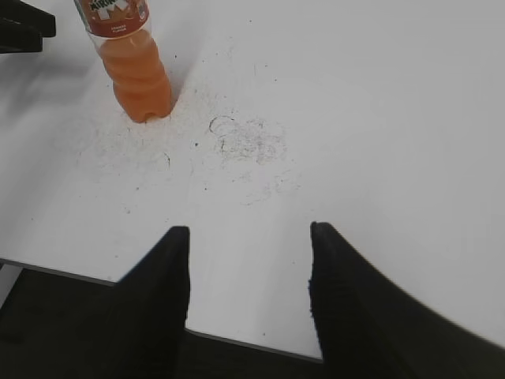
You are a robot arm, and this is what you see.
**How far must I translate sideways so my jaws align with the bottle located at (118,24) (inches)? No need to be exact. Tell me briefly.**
4 inches to the left, roughly.

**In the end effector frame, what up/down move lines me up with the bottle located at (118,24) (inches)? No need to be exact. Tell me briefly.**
Target offset 2 inches up.

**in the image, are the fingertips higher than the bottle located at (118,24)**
No.

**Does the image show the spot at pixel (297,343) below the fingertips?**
Yes.

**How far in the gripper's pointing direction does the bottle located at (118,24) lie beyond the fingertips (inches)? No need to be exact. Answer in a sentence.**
It's 9 inches.

